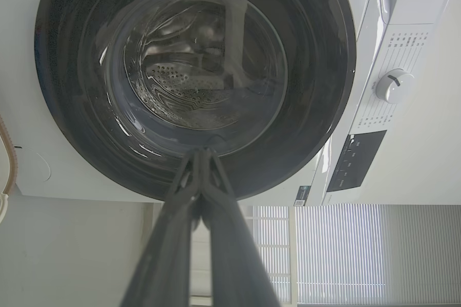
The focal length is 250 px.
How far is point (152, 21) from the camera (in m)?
0.413
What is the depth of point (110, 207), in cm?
123.7
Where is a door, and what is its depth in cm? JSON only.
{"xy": [72, 91], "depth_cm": 42.2}
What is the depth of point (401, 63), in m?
0.411
